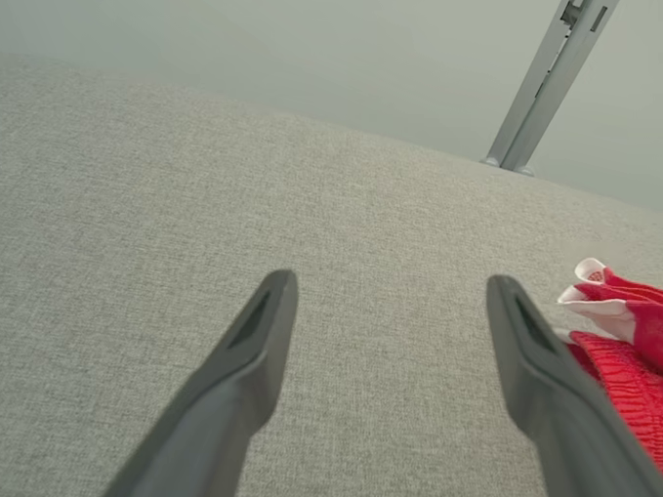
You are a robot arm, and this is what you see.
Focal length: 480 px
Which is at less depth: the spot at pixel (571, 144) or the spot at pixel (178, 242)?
the spot at pixel (178, 242)
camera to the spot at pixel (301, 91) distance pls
69.3 cm
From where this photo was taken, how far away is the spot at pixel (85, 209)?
26.0 cm
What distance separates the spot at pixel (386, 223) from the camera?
30.9 cm
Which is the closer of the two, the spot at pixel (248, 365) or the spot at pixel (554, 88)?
the spot at pixel (248, 365)
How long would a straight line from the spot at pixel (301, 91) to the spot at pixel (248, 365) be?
66.1 cm
